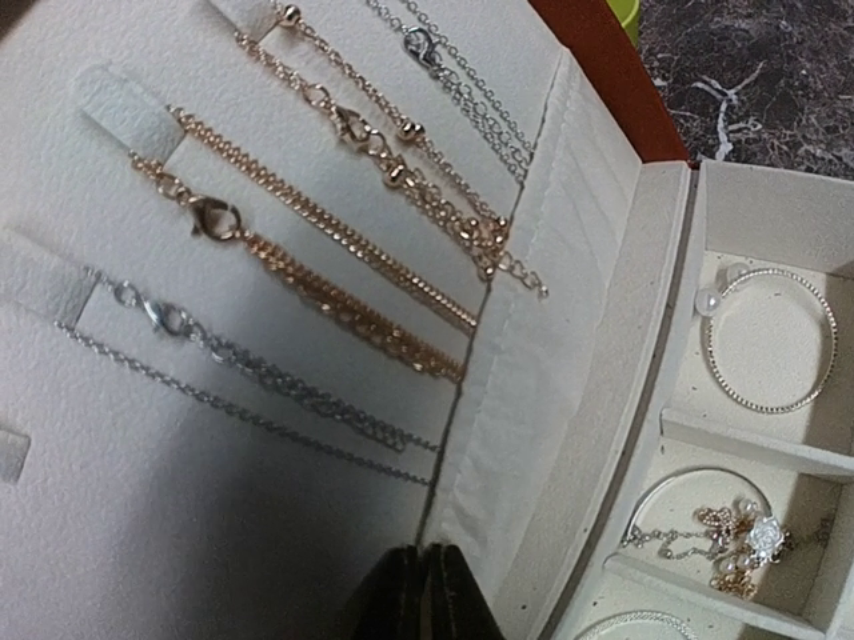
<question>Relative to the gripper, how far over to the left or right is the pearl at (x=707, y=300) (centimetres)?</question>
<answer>11.5cm to the right</answer>
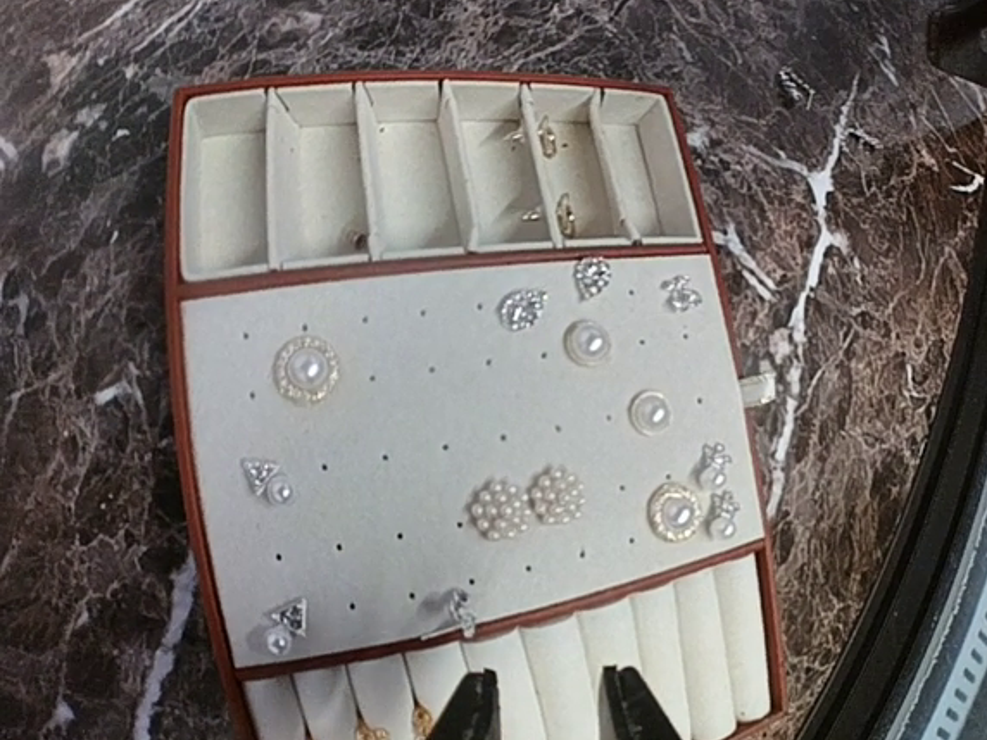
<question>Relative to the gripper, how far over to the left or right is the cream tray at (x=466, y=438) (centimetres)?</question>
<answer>2.0cm to the left</answer>
